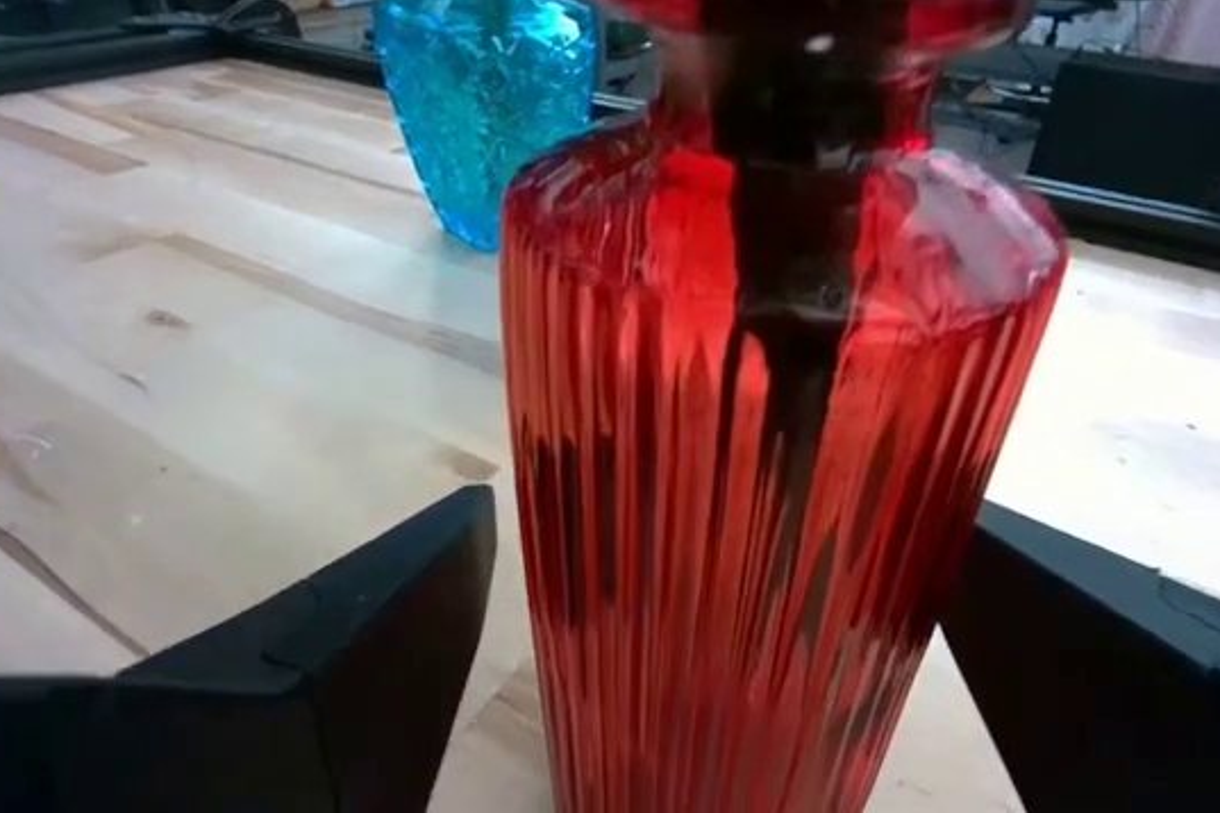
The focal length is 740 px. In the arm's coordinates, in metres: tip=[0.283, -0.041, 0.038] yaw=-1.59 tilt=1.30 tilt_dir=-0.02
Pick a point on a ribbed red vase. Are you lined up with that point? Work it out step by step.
Ribbed red vase: pixel (773, 450)
Going straight down, the gripper lands at: (706, 736)
Offset right in the picture: about -0.001 m
Offset up in the picture: about -0.033 m, after correcting for the viewing angle (in raw pixels, the point is above the landing spot)
Picture right, in the arm's axes = (cos(yaw), sin(yaw)) = (cos(-1.59), sin(-1.59)) = (-0.019, -1.000)
Picture up, in the arm's axes = (-sin(yaw), cos(yaw)) = (1.000, -0.019)
Move = offset right * picture right + offset up * picture up = -0.001 * (-0.019, -1.000) + (-0.033) * (1.000, -0.019) = (-0.033, 0.002) m
New position = tip + move = (0.283, -0.041) + (-0.033, 0.002) = (0.250, -0.039) m
Distance to move = sqrt((-0.033)^2 + 0.002^2) = 0.033 m
Lined up (within 0.02 m)? 0.033 >= 0.02, so no
